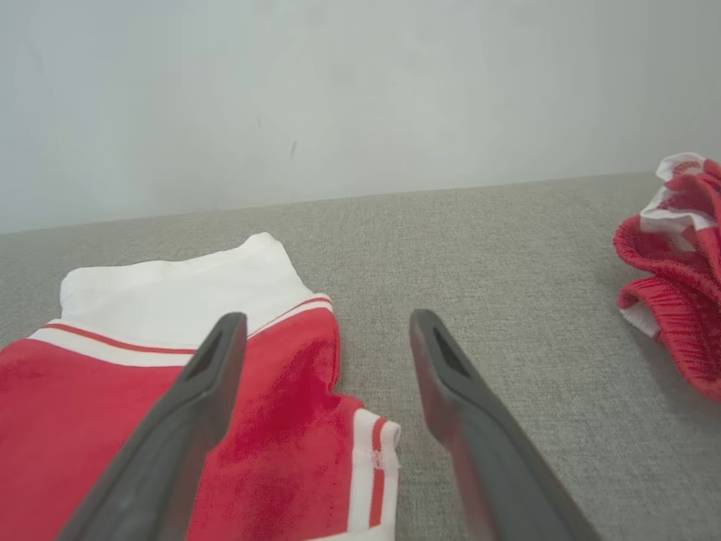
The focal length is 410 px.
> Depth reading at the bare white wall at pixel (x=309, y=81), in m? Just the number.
0.433
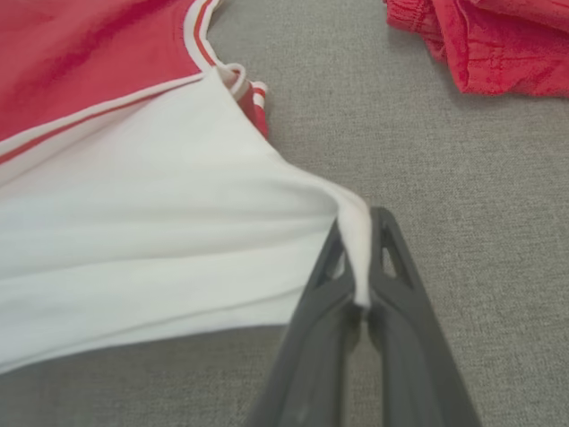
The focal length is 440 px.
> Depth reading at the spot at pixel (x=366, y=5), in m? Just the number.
0.286
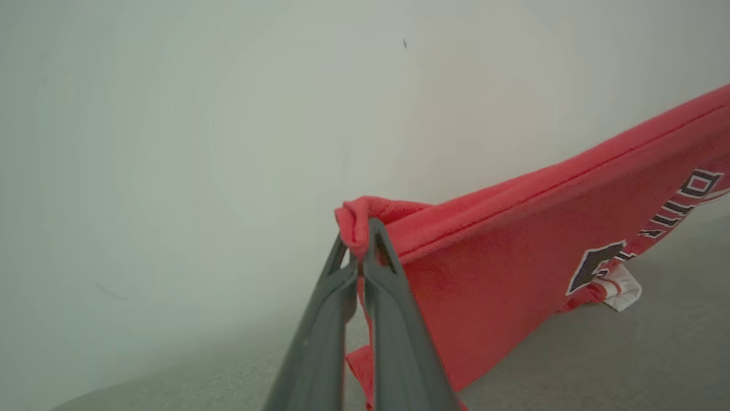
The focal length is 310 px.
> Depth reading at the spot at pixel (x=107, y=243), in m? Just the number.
0.313
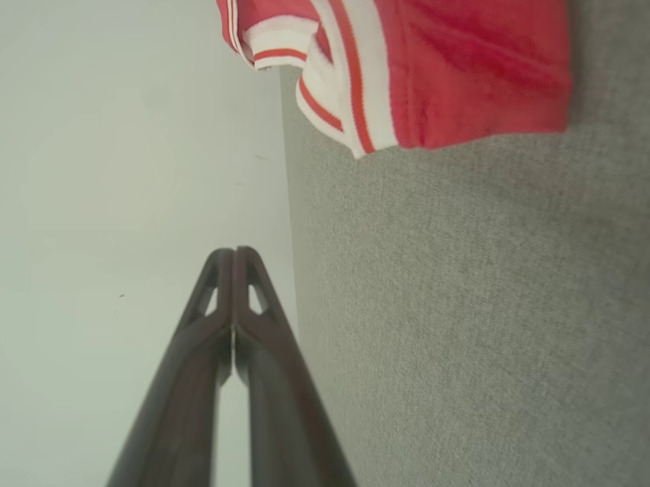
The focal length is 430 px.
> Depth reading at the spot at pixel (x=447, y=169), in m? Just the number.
0.182
